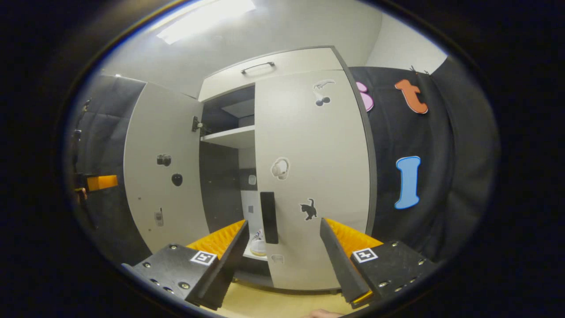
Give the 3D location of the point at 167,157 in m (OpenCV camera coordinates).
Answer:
(-0.312, -0.016, 0.290)

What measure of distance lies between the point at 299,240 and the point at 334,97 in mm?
417

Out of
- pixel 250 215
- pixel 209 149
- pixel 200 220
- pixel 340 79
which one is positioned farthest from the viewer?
pixel 250 215

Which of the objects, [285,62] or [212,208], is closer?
[285,62]

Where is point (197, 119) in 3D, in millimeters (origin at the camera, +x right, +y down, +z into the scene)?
(-295, -164, 401)

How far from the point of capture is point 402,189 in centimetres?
52.7

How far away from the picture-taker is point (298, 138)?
32.1 cm

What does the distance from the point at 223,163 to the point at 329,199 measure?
449mm

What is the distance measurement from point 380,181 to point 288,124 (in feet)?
1.914

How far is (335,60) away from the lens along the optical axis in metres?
0.301

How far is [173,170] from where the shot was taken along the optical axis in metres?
0.306

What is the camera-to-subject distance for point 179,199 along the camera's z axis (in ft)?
1.022

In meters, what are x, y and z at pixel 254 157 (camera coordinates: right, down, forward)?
(-0.137, -0.028, 0.660)

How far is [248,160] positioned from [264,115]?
366mm

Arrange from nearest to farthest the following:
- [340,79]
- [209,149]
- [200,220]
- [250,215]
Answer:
[340,79], [200,220], [209,149], [250,215]

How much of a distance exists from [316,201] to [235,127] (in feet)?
1.785

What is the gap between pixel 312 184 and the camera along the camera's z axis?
308mm

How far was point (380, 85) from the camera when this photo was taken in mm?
577

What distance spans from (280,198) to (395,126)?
2.301 ft

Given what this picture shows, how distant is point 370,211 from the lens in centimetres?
26.6

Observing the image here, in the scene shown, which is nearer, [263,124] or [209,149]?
[263,124]

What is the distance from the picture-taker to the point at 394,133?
1.814 feet

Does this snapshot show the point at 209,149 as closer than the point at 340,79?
No
